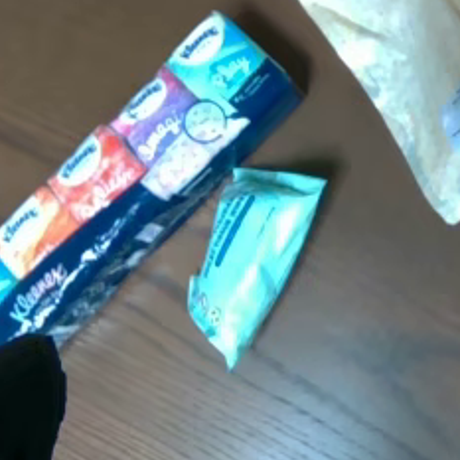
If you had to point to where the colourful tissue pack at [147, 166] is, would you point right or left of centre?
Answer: Left
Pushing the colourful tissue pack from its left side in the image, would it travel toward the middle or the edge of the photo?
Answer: The middle
